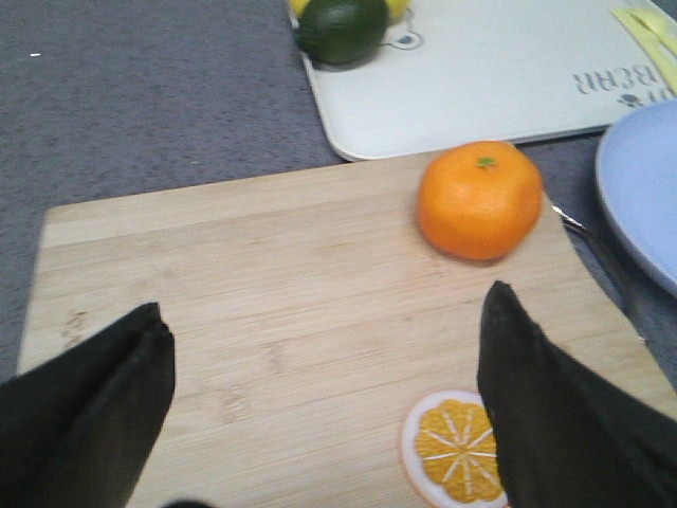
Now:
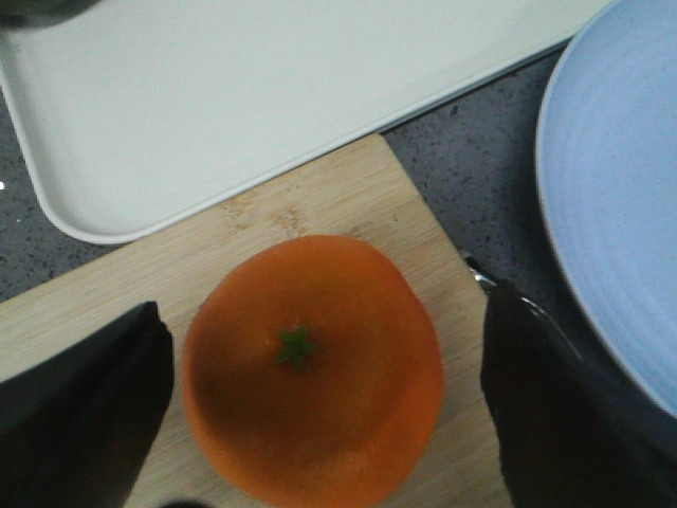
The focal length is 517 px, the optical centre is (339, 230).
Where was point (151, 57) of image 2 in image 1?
[385, 94]
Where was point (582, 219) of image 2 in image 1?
[620, 201]
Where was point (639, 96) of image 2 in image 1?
[661, 159]
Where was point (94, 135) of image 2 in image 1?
[352, 120]
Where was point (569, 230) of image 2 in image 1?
[612, 200]
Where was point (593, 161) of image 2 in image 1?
[630, 181]
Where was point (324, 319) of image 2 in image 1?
[497, 158]
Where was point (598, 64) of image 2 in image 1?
[637, 135]
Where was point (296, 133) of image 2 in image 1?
[461, 139]
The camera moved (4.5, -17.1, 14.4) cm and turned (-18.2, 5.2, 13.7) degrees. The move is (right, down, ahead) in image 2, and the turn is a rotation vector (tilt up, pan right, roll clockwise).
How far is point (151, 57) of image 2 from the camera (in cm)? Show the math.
Same point in image 1: (385, 94)
Lens distortion: small
Corrected for the turn = (385, 94) rotated by (18.2, -5.2, -13.7) degrees = (281, -106)
Parallax in y = -106 − 57 = -163 px
Pixels from centre = -106 − 230 = -336 px
Depth = (focal length × move down − pixels from centre × move ahead) / parallax = (517 × (-17.1) − (-336) × 14.4) / (-163) = (-8840.7 − (-4838.4)) / (-163) = -4002.3 / (-163) = 24.6 cm
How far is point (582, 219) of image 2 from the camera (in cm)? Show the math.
Same point in image 1: (620, 201)
Lens distortion: small
Corrected for the turn = (620, 201) rotated by (18.2, -5.2, -13.7) degrees = (549, -32)
Parallax in y = -32 − 219 = -251 px
Pixels from centre = -32 − 230 = -262 px
Depth = (focal length × move down − pixels from centre × move ahead) / parallax = (517 × (-17.1) − (-262) × 14.4) / (-251) = (-8840.7 − (-3772.8)) / (-251) = -5067.9 / (-251) = 20.2 cm
